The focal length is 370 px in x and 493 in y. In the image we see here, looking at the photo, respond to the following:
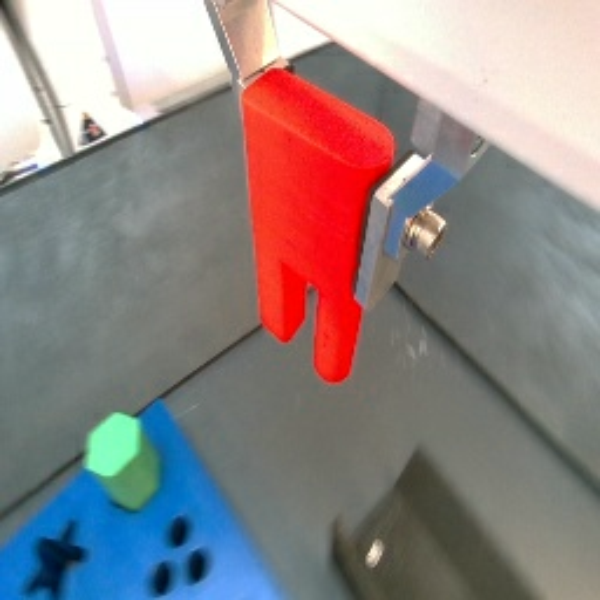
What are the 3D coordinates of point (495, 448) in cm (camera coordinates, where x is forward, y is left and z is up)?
(36.3, -20.2, -10.9)

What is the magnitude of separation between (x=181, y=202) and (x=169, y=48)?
0.572 m

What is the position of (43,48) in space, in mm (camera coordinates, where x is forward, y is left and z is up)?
(447, 307, 235)

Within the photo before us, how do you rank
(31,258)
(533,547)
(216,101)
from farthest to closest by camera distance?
1. (216,101)
2. (31,258)
3. (533,547)

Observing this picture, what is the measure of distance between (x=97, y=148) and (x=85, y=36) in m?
0.190

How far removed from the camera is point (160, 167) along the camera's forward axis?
0.408m

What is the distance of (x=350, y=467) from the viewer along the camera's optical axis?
36.2 centimetres

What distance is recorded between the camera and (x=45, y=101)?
1.547 ft

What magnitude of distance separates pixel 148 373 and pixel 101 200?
14.7cm

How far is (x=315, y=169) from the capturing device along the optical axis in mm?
119

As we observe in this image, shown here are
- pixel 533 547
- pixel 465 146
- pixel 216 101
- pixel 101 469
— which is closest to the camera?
pixel 465 146

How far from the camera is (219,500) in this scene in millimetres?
303

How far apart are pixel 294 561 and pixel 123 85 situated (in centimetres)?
82.9

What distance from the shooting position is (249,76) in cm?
12.9

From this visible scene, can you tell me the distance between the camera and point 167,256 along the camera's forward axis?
410mm

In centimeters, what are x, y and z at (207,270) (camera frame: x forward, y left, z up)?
(42.7, 9.9, 2.8)

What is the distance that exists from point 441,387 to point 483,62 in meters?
0.372

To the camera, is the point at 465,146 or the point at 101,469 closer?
the point at 465,146

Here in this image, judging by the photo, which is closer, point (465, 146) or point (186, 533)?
point (465, 146)

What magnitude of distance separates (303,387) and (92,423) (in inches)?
8.87

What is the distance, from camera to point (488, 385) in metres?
0.400

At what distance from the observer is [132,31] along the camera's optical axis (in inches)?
31.27

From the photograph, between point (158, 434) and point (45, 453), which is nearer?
point (158, 434)
